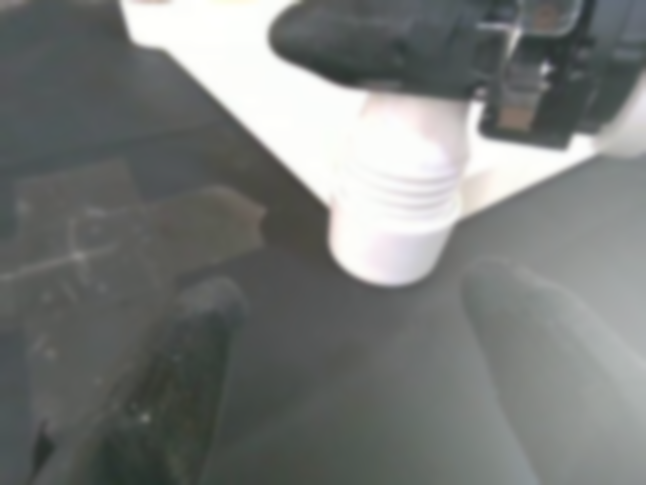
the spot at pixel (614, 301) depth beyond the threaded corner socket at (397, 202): 5.9 cm
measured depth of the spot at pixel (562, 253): 24.8 cm
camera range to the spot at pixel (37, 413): 15.9 cm
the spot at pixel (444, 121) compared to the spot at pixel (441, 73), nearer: The spot at pixel (441, 73)
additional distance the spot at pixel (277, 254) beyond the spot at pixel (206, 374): 15.1 cm
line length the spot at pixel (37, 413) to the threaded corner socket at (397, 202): 16.4 cm
